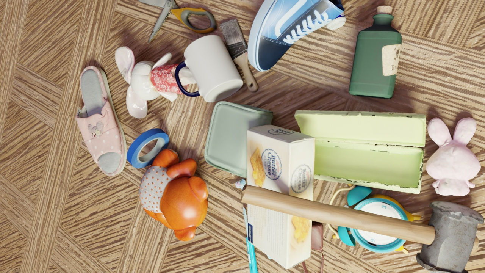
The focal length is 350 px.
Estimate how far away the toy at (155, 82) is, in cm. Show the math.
Edge pixels: (123, 78), (194, 78)
True span across the line of sight ~ 14.7 cm
Span in the image = 194 - 123 = 71 px
Depth = focal length * true span / span in the image = 350 * 14.7 / 71 = 72.5 cm
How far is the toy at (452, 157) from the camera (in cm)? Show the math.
Edge pixels: (462, 118), (461, 196)
True span across the line of sight ~ 10.7 cm
Span in the image = sqrt((462 - 461)**2 + (196 - 118)**2) = 78 px
Depth = focal length * true span / span in the image = 350 * 10.7 / 78 = 48.0 cm
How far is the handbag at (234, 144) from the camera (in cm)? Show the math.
Edge pixels: (246, 105), (224, 171)
True span across the line of sight ~ 12.6 cm
Span in the image = sqrt((246 - 224)**2 + (171 - 105)**2) = 70 px
Depth = focal length * true span / span in the image = 350 * 12.6 / 70 = 63.0 cm
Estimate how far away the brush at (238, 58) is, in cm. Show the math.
Edge pixels: (228, 20), (253, 92)
True span across the line of sight ~ 14.3 cm
Span in the image = sqrt((253 - 228)**2 + (92 - 20)**2) = 76 px
Depth = focal length * true span / span in the image = 350 * 14.3 / 76 = 65.9 cm
